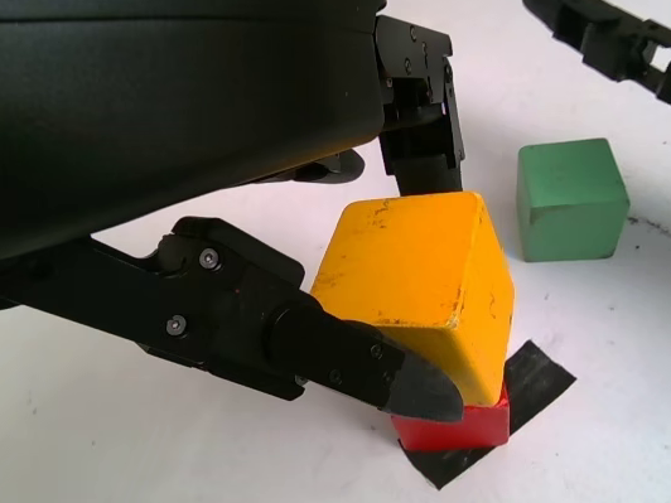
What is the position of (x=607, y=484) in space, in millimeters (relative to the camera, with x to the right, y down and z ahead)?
(122, 105, 220)

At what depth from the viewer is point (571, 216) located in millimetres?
257

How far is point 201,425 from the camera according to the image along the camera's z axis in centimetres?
27.7

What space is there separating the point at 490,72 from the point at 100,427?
0.368 m

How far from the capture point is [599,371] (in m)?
0.248

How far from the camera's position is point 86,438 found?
0.285 meters

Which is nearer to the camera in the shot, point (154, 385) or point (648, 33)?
point (648, 33)

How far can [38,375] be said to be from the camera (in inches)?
12.42

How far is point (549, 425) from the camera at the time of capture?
23.9 cm

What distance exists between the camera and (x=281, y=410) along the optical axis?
26.8cm

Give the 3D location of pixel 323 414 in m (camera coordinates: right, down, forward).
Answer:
(-0.006, 0.086, 0.263)

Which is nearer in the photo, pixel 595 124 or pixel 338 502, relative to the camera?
pixel 338 502

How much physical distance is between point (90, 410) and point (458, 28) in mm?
404

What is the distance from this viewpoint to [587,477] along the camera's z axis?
8.79 inches

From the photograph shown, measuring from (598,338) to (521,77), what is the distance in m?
0.215

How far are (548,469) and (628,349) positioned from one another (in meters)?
0.076

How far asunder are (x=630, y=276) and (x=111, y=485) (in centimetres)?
30.7

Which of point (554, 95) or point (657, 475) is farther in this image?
point (554, 95)

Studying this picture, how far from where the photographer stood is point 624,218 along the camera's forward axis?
10.04 inches

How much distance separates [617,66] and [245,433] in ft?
0.838

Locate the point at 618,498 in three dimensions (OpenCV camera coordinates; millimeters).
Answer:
(125, 109, 216)
